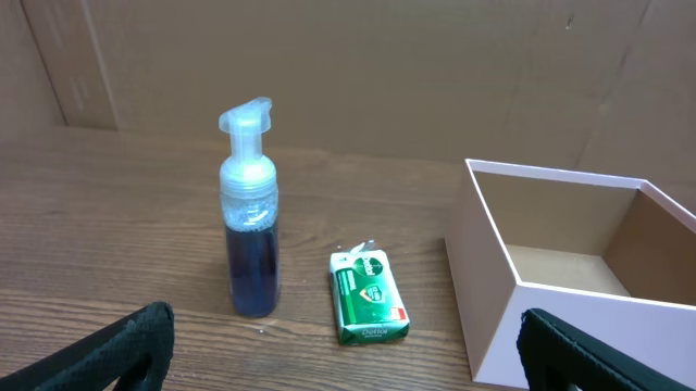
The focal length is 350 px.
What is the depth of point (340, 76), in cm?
56.8
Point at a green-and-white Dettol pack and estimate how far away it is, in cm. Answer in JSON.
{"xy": [371, 311], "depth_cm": 28.3}
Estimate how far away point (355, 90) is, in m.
0.579
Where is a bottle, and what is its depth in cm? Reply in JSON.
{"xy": [247, 169], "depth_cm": 25.5}
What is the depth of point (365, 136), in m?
0.616
